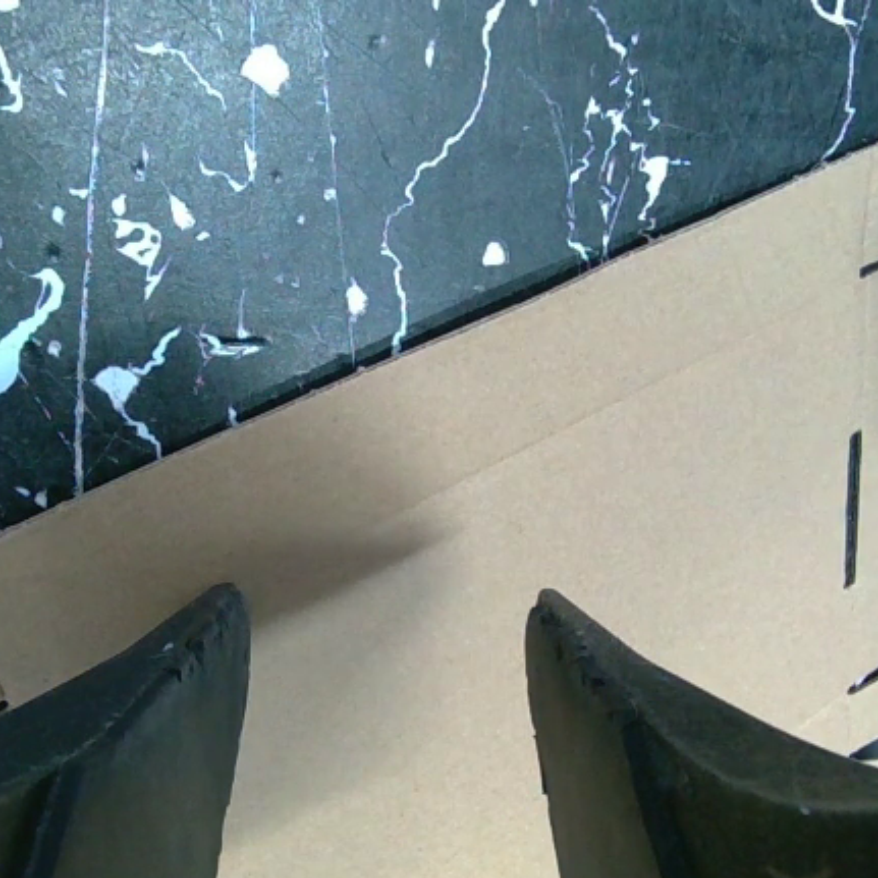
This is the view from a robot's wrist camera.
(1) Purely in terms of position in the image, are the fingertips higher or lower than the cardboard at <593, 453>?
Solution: Lower
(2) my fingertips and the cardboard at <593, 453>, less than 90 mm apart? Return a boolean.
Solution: True
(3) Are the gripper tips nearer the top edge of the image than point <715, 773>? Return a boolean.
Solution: True
